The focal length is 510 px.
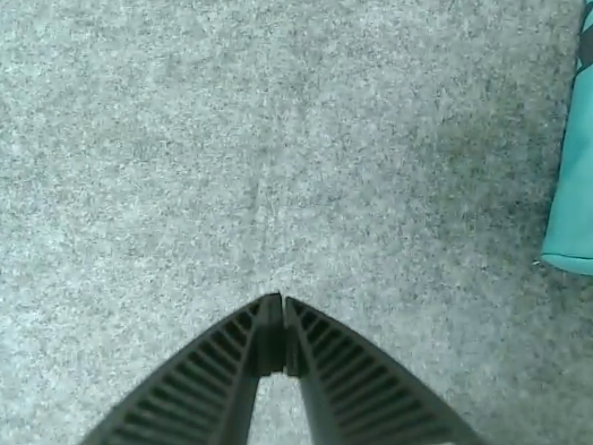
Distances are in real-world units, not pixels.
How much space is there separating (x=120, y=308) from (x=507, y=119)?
0.749 feet

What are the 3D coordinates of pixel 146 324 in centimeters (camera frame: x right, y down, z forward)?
(-8.1, 5.5, 27.9)

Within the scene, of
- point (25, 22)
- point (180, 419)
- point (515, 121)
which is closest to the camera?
point (180, 419)

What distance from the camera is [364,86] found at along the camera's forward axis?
0.886 feet

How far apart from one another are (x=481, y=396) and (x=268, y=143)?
17.1 cm

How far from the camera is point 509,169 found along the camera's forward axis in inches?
10.24

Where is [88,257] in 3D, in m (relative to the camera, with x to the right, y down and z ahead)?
(-0.114, 0.019, 0.285)

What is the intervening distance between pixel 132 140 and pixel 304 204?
0.101 metres

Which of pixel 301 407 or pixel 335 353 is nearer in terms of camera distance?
pixel 335 353

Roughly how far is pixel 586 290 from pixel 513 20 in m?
0.143

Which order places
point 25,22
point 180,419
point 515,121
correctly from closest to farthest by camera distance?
point 180,419 → point 515,121 → point 25,22

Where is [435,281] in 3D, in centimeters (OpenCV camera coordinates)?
(7.2, 3.0, 26.2)

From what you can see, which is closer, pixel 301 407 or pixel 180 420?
pixel 180 420

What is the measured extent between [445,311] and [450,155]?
8.1 centimetres

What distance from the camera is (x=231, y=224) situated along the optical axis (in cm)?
27.5

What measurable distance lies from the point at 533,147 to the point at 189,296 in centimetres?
19.6

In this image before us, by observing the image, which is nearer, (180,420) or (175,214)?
(180,420)

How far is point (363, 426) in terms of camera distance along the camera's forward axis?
87 millimetres

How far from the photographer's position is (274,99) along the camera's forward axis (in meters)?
0.274

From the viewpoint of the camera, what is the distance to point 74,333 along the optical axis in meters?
0.284

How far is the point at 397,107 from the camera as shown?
0.878ft

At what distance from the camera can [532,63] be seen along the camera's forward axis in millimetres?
261

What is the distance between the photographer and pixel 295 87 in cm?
27.3
